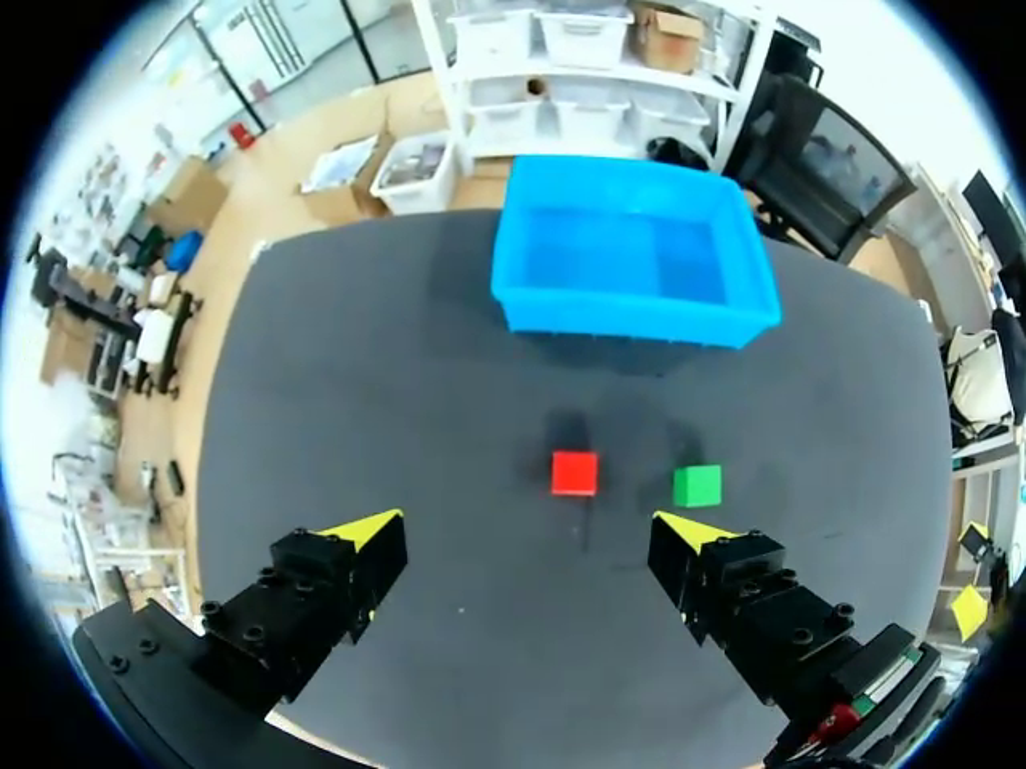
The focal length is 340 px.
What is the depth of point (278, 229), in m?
1.319
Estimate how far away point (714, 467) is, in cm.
22.5
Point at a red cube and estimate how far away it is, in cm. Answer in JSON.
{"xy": [574, 468], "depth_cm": 23.4}
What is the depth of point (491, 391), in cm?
28.1
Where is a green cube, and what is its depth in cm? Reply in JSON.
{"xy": [696, 484], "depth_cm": 22.3}
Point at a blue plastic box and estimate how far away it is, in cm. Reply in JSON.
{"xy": [638, 249], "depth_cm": 30.8}
